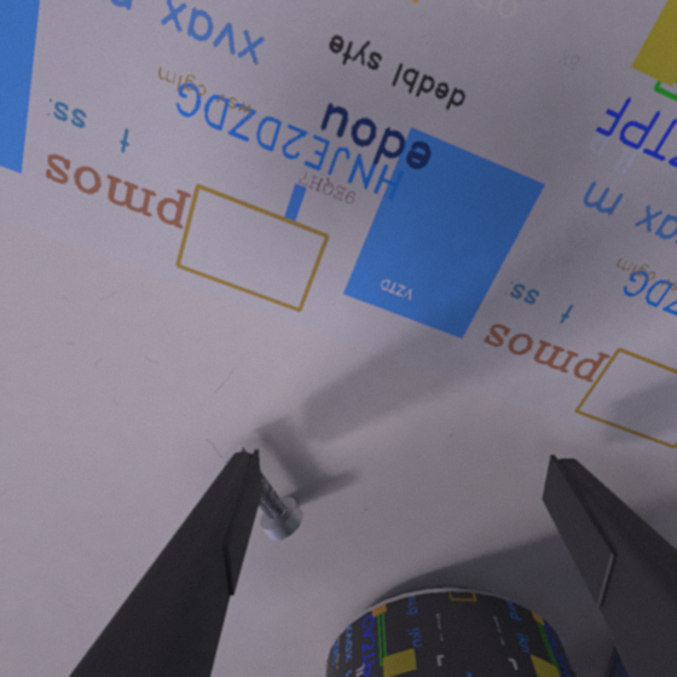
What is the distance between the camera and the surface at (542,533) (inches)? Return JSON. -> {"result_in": 4.7}
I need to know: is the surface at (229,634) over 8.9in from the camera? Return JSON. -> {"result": false}
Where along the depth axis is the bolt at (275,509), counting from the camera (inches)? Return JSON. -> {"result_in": 4.3}
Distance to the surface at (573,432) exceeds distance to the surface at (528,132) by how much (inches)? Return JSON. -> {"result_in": 1.0}
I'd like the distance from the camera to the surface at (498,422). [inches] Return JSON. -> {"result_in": 4.2}
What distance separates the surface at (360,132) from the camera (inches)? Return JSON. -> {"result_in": 3.3}
